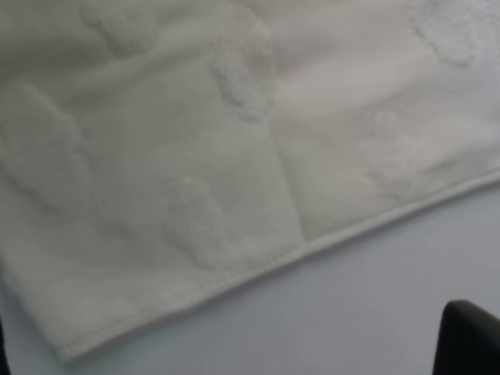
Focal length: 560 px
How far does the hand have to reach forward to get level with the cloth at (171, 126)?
Ignoring sideways offset, the cloth at (171, 126) is ahead of the fingertips along the approach axis by 12.0 centimetres.

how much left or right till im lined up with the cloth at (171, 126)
The left/right displacement of the cloth at (171, 126) relative to the tool tip is 1.4 centimetres left.

